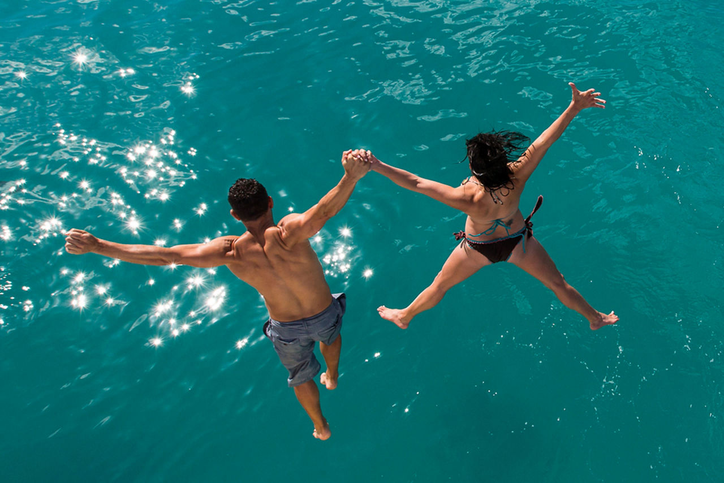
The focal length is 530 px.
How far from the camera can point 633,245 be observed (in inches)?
263

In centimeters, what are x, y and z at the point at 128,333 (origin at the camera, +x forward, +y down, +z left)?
(643, 112, 283)

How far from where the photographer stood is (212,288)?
6848 millimetres

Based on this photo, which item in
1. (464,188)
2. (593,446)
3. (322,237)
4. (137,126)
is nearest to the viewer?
(464,188)

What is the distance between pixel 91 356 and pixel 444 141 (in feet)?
18.4

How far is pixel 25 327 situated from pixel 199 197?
2.70 metres

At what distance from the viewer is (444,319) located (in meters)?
6.43

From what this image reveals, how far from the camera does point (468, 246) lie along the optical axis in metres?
5.16

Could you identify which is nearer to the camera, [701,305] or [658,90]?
[701,305]

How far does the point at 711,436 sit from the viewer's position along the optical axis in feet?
17.9

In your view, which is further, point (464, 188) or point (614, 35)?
point (614, 35)

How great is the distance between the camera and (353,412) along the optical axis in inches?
234

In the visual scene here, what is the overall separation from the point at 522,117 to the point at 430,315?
12.0 ft

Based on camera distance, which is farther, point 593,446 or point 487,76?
point 487,76

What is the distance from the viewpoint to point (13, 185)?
781 cm

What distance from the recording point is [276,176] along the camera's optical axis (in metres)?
7.85

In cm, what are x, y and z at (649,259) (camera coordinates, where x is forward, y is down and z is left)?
(656, 22, -355)

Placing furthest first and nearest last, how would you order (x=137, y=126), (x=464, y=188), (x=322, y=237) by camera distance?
(x=137, y=126), (x=322, y=237), (x=464, y=188)

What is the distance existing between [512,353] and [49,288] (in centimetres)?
584

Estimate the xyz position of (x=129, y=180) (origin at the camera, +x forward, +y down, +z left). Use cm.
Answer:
(786, -90, 344)

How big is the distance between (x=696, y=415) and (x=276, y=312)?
14.8 feet

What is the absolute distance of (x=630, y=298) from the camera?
6.29 metres

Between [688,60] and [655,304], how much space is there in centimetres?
505
